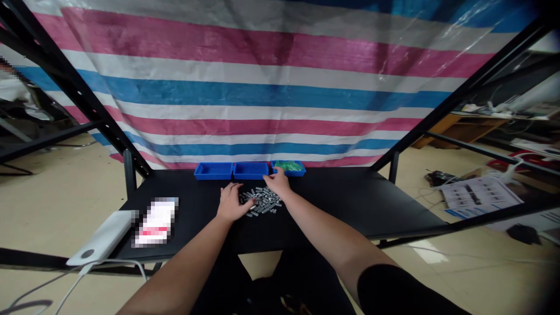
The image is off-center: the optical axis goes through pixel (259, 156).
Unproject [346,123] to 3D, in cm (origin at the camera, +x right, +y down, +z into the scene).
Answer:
(32.8, -16.6, 51.5)

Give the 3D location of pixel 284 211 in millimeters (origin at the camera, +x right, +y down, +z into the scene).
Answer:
(84, 247, 468)

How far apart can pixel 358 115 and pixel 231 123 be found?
0.456 m

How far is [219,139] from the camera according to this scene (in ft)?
1.646

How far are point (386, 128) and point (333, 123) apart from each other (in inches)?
11.69

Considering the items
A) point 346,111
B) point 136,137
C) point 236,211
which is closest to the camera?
point 236,211

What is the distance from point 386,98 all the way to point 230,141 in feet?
1.874

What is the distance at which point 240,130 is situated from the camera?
0.480m

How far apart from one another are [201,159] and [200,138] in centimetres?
14.3

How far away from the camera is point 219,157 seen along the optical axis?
0.587m

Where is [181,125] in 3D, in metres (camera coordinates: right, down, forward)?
(-0.249, -0.135, 0.440)

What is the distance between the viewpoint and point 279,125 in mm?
490

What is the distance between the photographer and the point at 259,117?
0.451 metres

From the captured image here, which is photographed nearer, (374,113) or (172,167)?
(374,113)

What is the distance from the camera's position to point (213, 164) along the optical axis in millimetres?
630

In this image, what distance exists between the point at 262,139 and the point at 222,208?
340mm

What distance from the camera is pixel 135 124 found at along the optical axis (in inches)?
17.99

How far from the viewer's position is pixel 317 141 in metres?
0.566

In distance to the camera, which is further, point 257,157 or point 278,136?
point 257,157

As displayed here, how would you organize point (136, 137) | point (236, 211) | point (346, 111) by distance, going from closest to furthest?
point (236, 211) → point (346, 111) → point (136, 137)

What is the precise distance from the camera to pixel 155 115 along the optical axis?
0.402 m

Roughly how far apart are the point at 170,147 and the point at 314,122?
555mm
